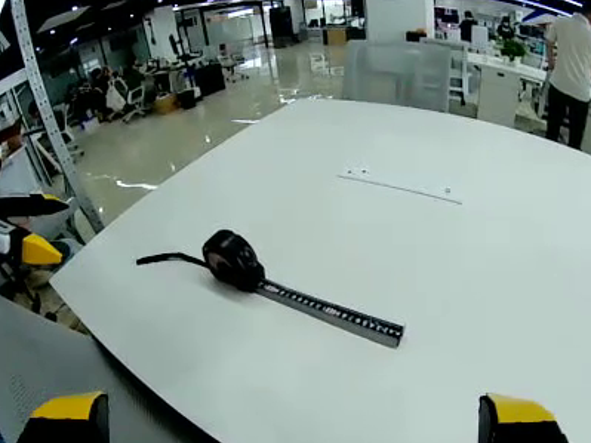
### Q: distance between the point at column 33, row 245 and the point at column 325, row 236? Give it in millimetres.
Looks like 450 mm.

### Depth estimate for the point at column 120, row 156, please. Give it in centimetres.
Maybe 356.6 cm.

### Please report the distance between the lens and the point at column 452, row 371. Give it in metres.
About 0.322 m.

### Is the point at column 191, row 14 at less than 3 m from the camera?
no

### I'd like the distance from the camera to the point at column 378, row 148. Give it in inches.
Close to 32.4 in.

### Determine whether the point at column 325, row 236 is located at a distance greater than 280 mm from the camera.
yes

